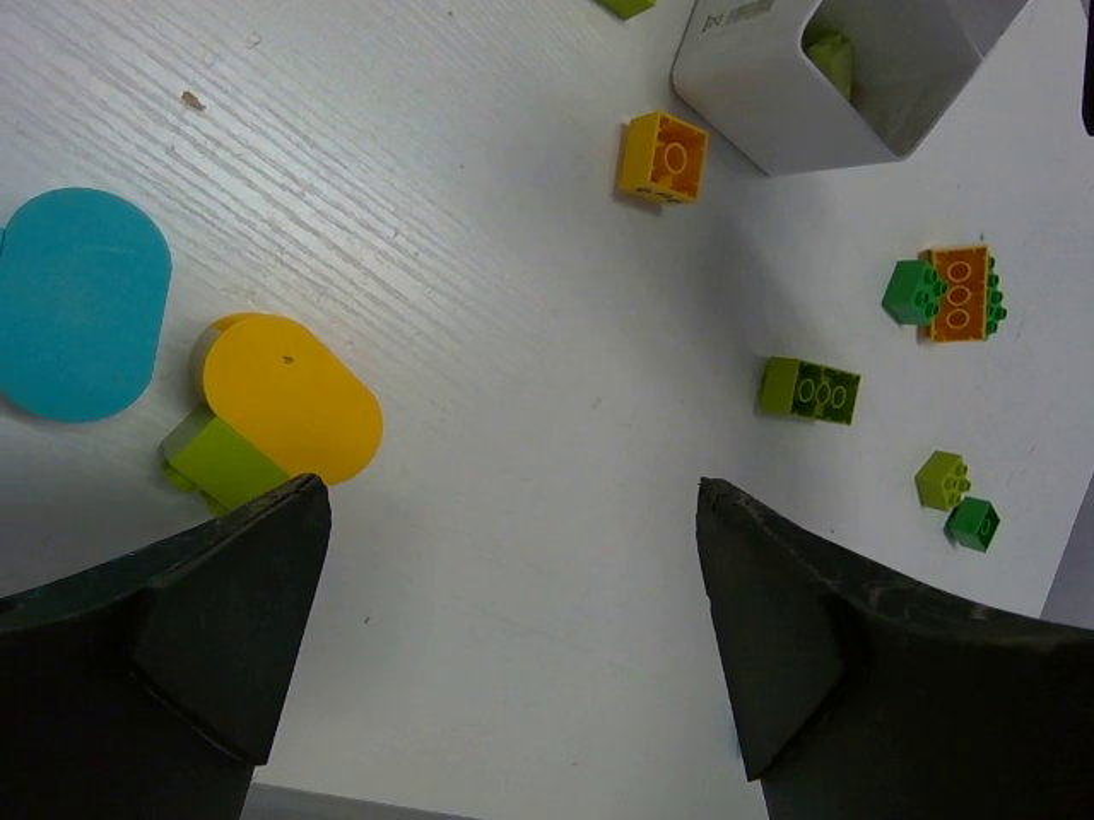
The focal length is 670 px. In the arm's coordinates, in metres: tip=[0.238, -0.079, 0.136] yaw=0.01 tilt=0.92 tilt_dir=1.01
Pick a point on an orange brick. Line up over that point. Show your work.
Orange brick: at (664, 158)
Spot straight below the gripper: (355, 431)
Error right in the picture ≈ 0.144 m
Error up in the picture ≈ 0.107 m
Picture right, in the arm's axes = (cos(yaw), sin(yaw)) = (cos(0.01), sin(0.01)) = (1.000, 0.010)
Picture up, in the arm's axes = (-sin(yaw), cos(yaw)) = (-0.010, 1.000)
Move = error right × picture right + error up × picture up = 0.144 × (1.000, 0.010) + 0.107 × (-0.010, 1.000) = (0.143, 0.108) m
Target = tip + move = (0.238, -0.079) + (0.143, 0.108) = (0.381, 0.029) m
Length of the move = √(0.143² + 0.108²) = 0.179 m
Lined up to begin with (within 0.02 m)? 0.179 ≥ 0.02, so no
